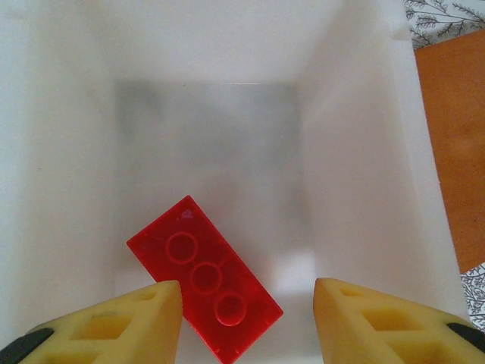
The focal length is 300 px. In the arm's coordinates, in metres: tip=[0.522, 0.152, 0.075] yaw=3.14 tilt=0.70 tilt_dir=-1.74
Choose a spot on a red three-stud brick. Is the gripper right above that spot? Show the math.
Red three-stud brick: at (205, 284)
Where the gripper would land: (237, 286)
Error right in the image ≈ -0.014 m
Error up in the image ≈ 0.001 m
Image right, in the arm's axes = (cos(yaw), sin(yaw)) = (cos(3.14), sin(3.14)) = (-1.000, 0.002)
Image up, in the arm's axes = (-sin(yaw), cos(yaw)) = (-0.002, -1.000)
Move = error right × image right + error up × image up = -0.014 × (-1.000, 0.002) + 0.001 × (-0.002, -1.000) = (0.014, -0.001) m
New position = tip + move = (0.522, 0.152) + (0.014, -0.001) = (0.536, 0.151) m
Length of the move = √(0.014² + (-0.001)²) = 0.014 m
Lined up (within 0.02 m)? 0.014 < 0.02, so yes
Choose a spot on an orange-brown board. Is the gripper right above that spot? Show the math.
Orange-brown board: at (451, 152)
Where the gripper would land: (237, 286)
Error right in the image ≈ 0.119 m
Error up in the image ≈ 0.065 m
Image right, in the arm's axes = (cos(yaw), sin(yaw)) = (cos(3.14), sin(3.14)) = (-1.000, 0.002)
Image up, in the arm's axes = (-sin(yaw), cos(yaw)) = (-0.002, -1.000)
Move = error right × image right + error up × image up = 0.119 × (-1.000, 0.002) + 0.065 × (-0.002, -1.000) = (-0.119, -0.065) m
New position = tip + move = (0.522, 0.152) + (-0.119, -0.065) = (0.403, 0.087) m
Length of the move = √((-0.119)² + (-0.065)²) = 0.136 m
Lined up (within 0.02 m)? 0.136 ≥ 0.02, so no
